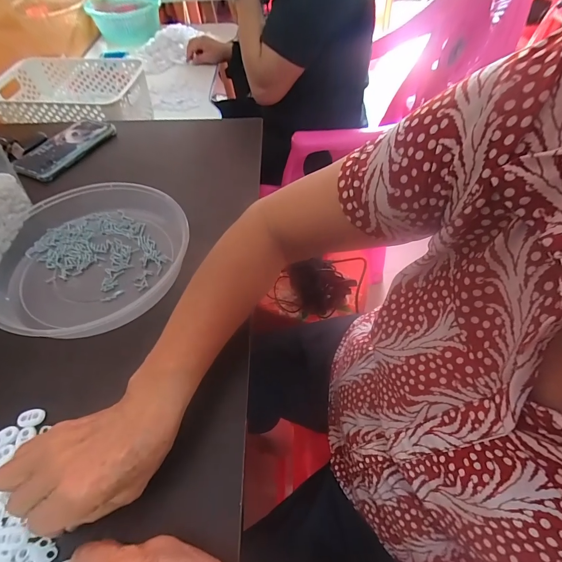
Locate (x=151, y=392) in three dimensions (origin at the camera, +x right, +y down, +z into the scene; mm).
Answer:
(-100, 88, 244)

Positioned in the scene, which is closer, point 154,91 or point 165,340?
point 165,340

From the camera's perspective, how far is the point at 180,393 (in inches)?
9.84

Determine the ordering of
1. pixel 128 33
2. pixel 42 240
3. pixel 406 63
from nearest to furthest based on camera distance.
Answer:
pixel 42 240 → pixel 406 63 → pixel 128 33

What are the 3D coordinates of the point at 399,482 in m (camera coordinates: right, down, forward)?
(0.111, 0.189, 0.288)

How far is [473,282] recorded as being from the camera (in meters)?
0.205

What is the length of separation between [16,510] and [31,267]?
11.75 inches

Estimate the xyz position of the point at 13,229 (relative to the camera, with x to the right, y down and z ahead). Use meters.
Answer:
(-0.364, -0.067, 0.449)

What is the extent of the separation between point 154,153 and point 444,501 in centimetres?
61.8

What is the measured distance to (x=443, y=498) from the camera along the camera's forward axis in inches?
9.26

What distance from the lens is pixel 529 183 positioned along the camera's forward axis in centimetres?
16.7

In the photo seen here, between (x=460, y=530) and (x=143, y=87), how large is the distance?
0.999m

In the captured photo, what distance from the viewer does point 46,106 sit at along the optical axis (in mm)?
697

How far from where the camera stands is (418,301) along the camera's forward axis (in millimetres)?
260

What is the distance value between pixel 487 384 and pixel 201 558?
0.218 metres

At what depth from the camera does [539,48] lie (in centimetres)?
17.3

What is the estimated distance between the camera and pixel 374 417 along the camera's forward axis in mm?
326

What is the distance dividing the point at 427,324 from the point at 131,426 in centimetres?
23.4

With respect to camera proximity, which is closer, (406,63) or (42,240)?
(42,240)

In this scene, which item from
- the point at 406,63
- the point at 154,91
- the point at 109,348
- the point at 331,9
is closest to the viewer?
the point at 109,348

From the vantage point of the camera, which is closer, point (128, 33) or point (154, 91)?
point (154, 91)

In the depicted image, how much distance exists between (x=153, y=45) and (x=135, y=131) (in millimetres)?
737

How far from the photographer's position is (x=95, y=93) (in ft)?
2.824
